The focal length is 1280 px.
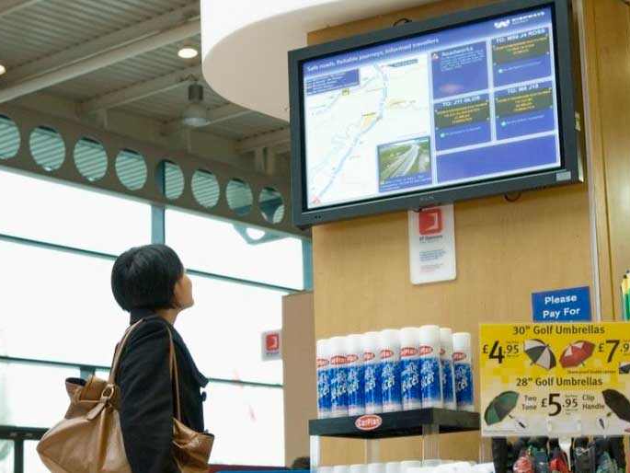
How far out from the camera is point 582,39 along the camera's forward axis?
437 cm

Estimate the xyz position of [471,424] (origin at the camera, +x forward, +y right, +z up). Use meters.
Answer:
(3.78, 0.46, -0.56)

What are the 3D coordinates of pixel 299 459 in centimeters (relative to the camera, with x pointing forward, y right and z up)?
(654, -8, -114)

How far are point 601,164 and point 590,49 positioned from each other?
409 mm

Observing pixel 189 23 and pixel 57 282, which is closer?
pixel 189 23

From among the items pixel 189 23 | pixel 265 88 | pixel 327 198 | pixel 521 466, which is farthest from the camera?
pixel 189 23

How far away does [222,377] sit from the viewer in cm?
1524

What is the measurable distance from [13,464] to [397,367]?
986 centimetres

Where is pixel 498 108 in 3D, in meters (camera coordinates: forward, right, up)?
(4.26, 0.61, 0.43)

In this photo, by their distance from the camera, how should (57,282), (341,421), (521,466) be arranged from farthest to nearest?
(57,282)
(341,421)
(521,466)

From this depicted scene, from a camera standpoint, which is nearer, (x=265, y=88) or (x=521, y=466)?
(x=521, y=466)

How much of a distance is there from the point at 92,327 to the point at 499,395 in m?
11.7

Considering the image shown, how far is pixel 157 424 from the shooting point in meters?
3.10

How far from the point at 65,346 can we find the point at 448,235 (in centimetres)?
986

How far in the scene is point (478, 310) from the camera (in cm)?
439

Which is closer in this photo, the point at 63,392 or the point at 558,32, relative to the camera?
the point at 558,32

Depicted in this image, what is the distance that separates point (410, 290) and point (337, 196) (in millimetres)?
425

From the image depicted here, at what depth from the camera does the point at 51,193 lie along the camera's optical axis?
13.7 m

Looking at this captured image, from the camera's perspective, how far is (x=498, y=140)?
4.25 m

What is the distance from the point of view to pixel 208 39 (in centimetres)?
503

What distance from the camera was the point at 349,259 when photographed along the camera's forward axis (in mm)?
4744

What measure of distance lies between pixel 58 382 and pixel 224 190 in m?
3.00

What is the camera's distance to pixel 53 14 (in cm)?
1144
